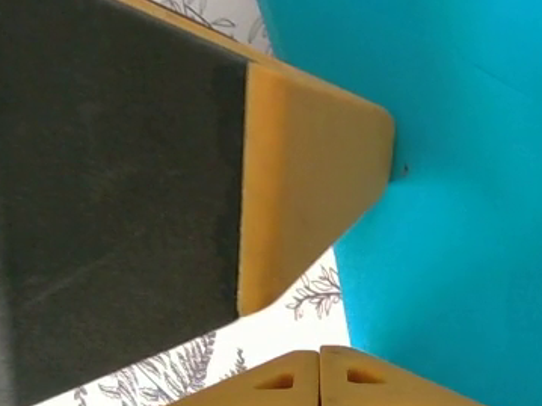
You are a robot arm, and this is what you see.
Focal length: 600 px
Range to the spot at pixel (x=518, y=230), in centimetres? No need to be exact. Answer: About 9 centimetres from the camera.
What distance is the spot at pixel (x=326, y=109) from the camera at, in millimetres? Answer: About 83 millimetres.
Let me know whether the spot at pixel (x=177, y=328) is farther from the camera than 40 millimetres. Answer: Yes
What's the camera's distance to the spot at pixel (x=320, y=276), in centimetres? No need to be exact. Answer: About 13 centimetres from the camera.
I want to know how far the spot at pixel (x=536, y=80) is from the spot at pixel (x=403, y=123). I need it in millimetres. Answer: My estimate is 25 millimetres.
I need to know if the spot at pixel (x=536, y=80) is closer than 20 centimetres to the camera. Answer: Yes
